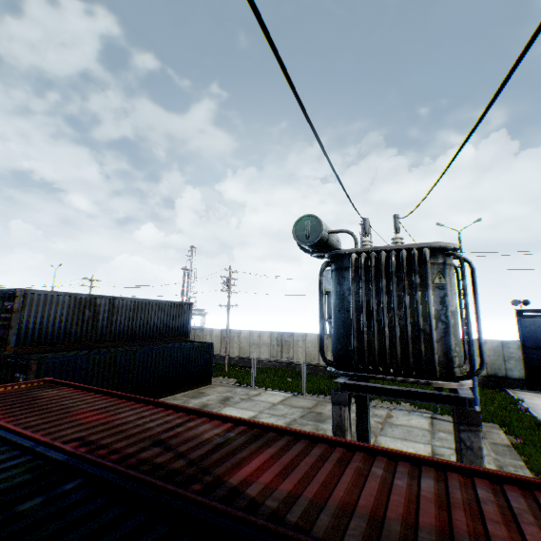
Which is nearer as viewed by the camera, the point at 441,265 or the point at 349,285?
the point at 441,265

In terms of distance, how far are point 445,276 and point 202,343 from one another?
1837 centimetres

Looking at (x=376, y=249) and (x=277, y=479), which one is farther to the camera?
(x=376, y=249)

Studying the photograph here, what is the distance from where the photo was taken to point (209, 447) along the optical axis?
15.6 feet

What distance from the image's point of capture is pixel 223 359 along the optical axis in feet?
107

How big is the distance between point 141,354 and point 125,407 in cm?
1140

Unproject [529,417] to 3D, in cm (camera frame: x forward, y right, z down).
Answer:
(1675, 1366, 780)

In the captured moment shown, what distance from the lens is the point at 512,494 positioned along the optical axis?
3759 millimetres

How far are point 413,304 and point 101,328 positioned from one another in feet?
57.0

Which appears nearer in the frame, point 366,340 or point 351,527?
point 351,527

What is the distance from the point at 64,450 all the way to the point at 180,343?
1876 cm

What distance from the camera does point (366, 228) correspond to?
7932 millimetres

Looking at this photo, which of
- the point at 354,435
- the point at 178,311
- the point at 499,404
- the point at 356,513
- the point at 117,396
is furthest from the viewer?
the point at 178,311

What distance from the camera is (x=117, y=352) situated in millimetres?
15824

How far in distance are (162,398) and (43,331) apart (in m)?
7.49

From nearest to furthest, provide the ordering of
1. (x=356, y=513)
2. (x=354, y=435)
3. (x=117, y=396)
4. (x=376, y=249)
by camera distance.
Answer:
(x=356, y=513) → (x=376, y=249) → (x=117, y=396) → (x=354, y=435)

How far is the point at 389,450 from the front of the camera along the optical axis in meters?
4.65

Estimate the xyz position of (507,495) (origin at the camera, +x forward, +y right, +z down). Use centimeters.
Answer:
(373, 277, 264)

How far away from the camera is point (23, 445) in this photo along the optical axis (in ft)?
14.4

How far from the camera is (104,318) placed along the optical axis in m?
17.9

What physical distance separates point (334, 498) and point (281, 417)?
1295cm

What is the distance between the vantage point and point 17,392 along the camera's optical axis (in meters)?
7.65

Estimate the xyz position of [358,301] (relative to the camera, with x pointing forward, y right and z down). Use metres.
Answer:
(7.00, 2.00, 0.72)
